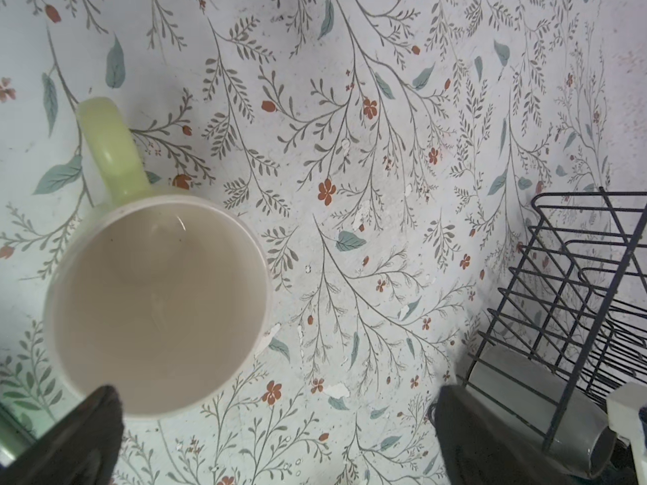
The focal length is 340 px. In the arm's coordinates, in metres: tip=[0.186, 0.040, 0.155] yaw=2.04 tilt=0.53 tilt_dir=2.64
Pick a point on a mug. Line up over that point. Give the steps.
Mug: pixel (159, 292)
Where the gripper would land: (184, 262)
Gap right in the picture ≈ -0.016 m
Gap up in the picture ≈ -0.016 m
Picture right, in the arm's axes = (cos(yaw), sin(yaw)) = (cos(2.04), sin(2.04)) = (-0.452, 0.892)
Picture up, in the arm's axes = (-sin(yaw), cos(yaw)) = (-0.892, -0.452)
Move = gap right × picture right + gap up × picture up = -0.016 × (-0.452, 0.892) + (-0.016) × (-0.892, -0.452) = (0.022, -0.007) m
New position = tip + move = (0.186, 0.040) + (0.022, -0.007) = (0.208, 0.033) m
Length of the move = √(0.022² + (-0.007)²) = 0.023 m
Already lined up (within 0.02 m)? 0.023 ≥ 0.02, so no
